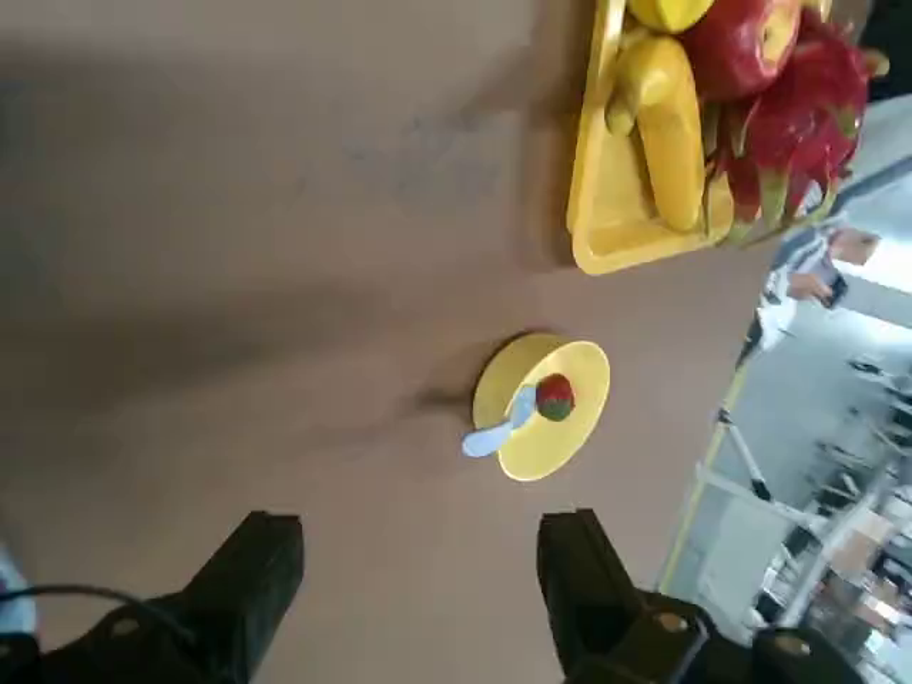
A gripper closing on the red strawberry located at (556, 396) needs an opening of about 0.032 meters.
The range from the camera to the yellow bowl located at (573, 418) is 0.458 meters.
